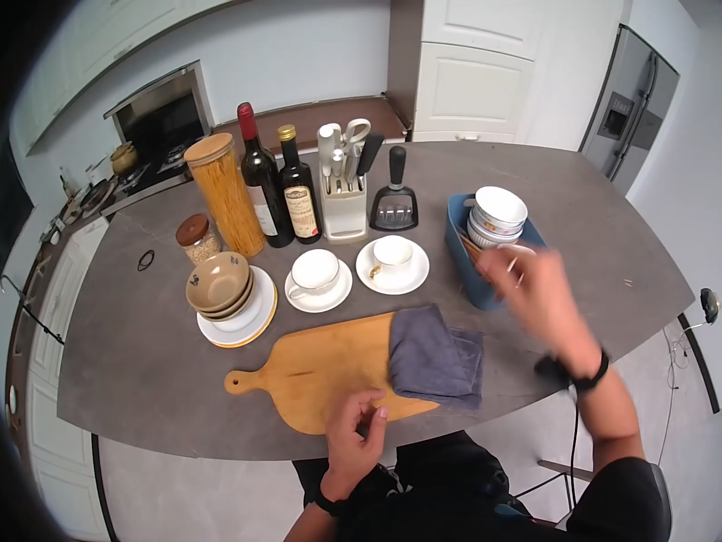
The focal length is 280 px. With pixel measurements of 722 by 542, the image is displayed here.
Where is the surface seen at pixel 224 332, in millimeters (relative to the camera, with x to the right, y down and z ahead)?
(-268, 115, 482)

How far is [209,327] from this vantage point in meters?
0.489

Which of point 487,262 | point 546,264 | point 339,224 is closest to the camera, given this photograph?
point 546,264

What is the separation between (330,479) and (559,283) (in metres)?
0.388

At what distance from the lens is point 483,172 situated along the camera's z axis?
79.5 cm

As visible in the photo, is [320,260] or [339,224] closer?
[320,260]

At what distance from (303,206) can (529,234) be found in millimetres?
466

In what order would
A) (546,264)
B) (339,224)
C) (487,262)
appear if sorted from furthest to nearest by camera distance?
(339,224) → (487,262) → (546,264)

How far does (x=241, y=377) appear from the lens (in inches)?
16.85

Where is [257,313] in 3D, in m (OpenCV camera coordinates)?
(-0.199, 0.078, 0.497)

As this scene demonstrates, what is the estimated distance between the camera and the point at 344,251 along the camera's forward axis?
0.589 meters

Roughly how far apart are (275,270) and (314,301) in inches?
5.65

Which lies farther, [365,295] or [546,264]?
[365,295]

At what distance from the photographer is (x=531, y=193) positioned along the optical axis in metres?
0.713

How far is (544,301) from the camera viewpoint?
0.793ft

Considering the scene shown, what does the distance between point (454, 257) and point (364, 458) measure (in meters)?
0.431

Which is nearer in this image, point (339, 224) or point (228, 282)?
point (228, 282)

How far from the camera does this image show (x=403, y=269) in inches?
21.11

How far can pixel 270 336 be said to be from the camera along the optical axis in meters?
0.484

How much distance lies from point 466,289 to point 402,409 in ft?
0.878

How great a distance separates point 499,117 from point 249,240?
1366 millimetres

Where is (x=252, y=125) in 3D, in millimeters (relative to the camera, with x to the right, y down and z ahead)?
(-202, -253, 421)

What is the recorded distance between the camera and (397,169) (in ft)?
1.723
